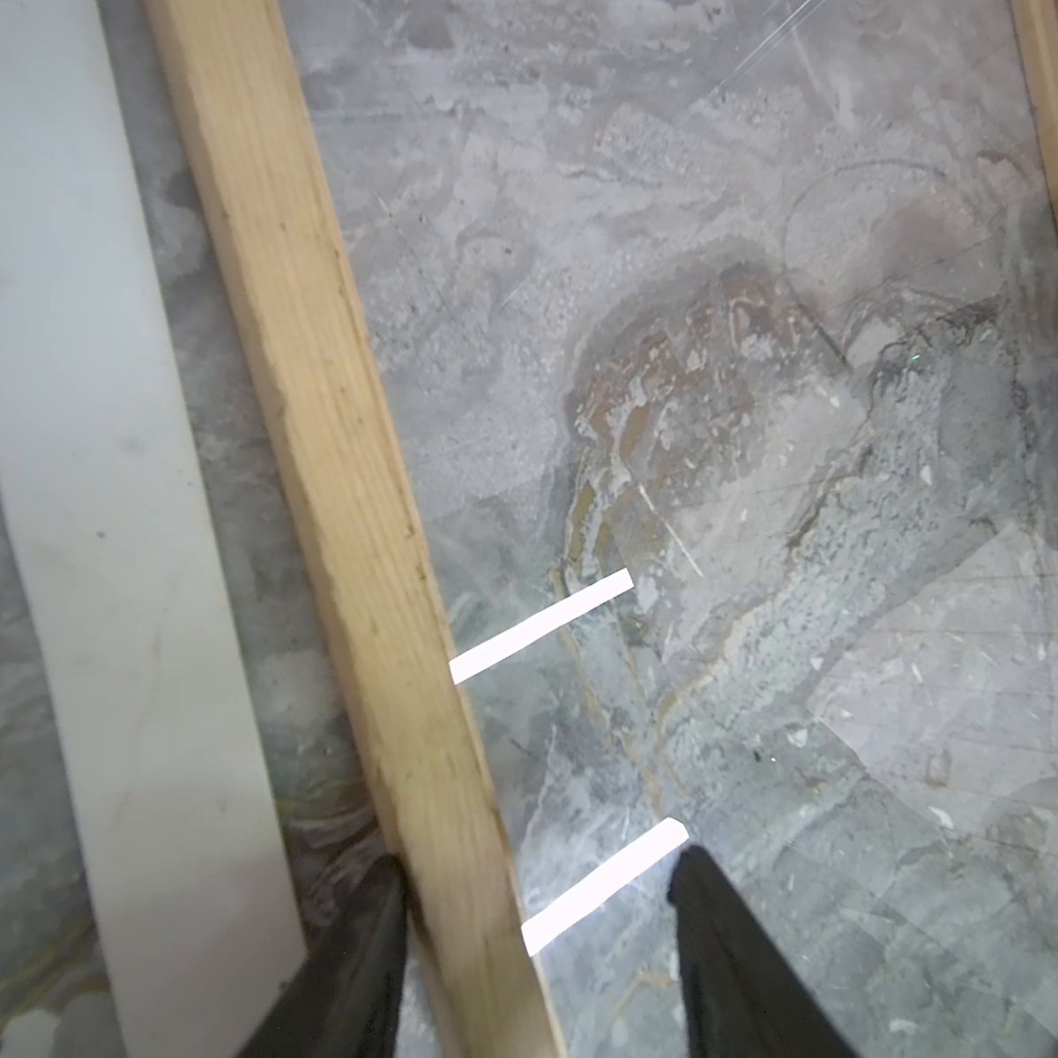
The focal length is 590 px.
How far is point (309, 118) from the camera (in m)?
0.108
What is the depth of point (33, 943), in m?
0.082
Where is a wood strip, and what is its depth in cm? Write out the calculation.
Location: (226, 53)
Opposite edges: (301, 542), (416, 510)
Size in the image = √((416 − 301)² + (542 − 510)²) = 119 px
Physical size ≈ 1.8 cm
Distance from the camera = focal length × physical size ÷ size in the image = 590 × 1.8 ÷ 119 = 8.9 cm
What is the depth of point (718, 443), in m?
0.148
